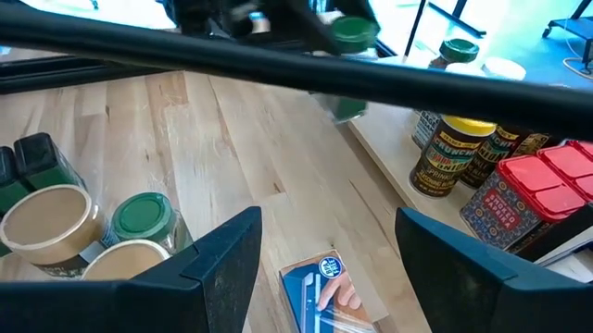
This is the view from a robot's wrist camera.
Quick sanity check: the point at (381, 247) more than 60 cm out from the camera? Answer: No.
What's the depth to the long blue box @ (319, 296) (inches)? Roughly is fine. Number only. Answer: 10
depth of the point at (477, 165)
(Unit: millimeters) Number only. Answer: 329
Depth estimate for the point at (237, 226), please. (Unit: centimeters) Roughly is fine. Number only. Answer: 9
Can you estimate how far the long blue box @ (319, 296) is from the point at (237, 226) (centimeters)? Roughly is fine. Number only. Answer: 18
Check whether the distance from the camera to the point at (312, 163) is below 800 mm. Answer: Yes.
